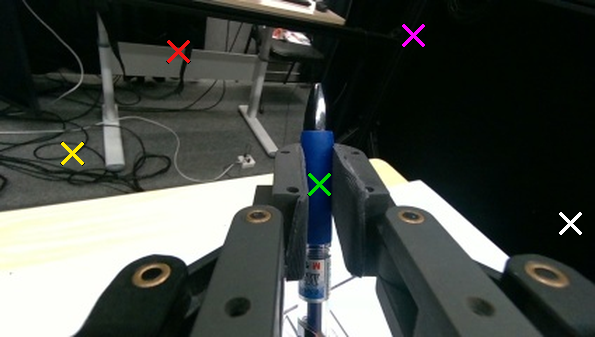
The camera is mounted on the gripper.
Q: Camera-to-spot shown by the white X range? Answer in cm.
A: about 82.0 cm
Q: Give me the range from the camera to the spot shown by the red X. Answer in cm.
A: about 140.1 cm
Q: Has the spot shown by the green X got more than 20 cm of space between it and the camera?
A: no
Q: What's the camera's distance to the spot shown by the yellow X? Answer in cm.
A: about 125.8 cm
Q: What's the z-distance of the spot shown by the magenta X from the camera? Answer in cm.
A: about 113.1 cm
